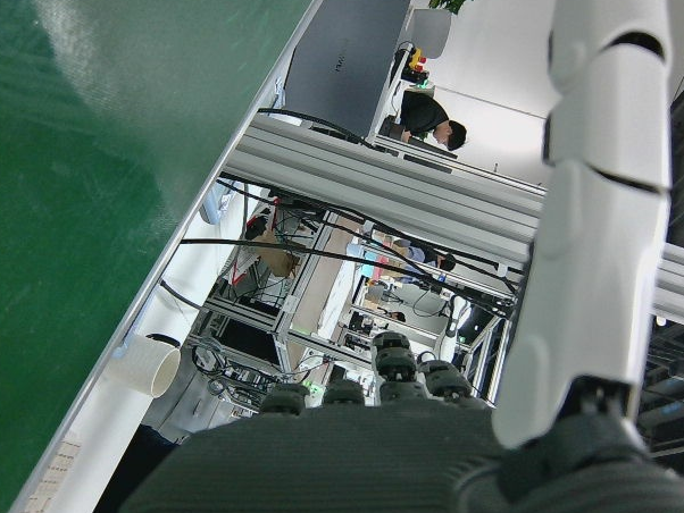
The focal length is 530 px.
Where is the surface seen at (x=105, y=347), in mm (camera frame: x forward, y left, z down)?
(267, 120, 46)

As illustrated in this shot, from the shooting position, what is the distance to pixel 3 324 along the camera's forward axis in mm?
192

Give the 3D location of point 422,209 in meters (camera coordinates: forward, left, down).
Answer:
(0.482, -0.073, -0.043)

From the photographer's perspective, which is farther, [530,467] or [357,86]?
[357,86]

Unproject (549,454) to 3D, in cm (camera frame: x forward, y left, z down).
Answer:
(7.9, -3.1, 3.0)

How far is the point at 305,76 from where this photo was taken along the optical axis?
1.209 metres

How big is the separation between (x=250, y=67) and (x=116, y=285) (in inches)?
6.19

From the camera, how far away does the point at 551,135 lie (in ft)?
0.337

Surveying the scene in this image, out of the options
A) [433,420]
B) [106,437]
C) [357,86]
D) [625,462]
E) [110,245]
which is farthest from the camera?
[357,86]

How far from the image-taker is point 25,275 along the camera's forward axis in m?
0.195

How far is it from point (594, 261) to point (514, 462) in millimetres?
35

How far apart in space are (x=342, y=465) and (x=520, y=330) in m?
0.039

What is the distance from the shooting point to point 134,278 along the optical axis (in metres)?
0.273

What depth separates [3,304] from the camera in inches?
7.41

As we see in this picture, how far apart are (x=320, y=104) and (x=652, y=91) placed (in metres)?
1.159

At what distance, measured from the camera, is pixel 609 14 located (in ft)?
0.357

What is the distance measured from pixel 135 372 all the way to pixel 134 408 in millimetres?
228

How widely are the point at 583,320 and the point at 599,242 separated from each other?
0.013 metres

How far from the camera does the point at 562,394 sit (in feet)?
0.269

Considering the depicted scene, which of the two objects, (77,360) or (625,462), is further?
(77,360)

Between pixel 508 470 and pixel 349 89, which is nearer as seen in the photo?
pixel 508 470

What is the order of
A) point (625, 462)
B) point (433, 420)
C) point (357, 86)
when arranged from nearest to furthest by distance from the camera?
point (625, 462) < point (433, 420) < point (357, 86)

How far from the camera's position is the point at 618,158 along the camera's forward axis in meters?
0.088
